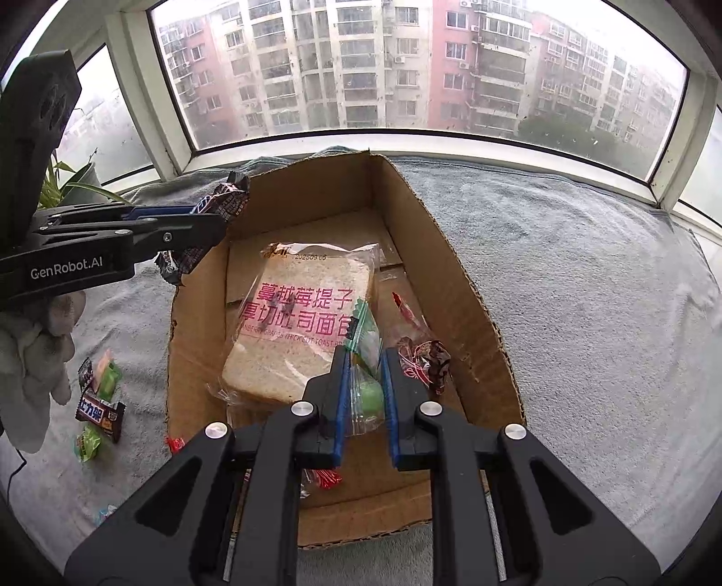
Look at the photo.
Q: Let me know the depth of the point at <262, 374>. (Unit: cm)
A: 14.4cm.
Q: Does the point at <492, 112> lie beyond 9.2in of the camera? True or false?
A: True.
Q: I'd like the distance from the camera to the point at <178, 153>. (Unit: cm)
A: 33.3cm.
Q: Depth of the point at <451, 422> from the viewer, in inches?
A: 2.8in.
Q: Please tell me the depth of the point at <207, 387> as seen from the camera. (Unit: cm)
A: 15.1cm.
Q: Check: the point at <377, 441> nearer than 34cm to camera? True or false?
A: True.
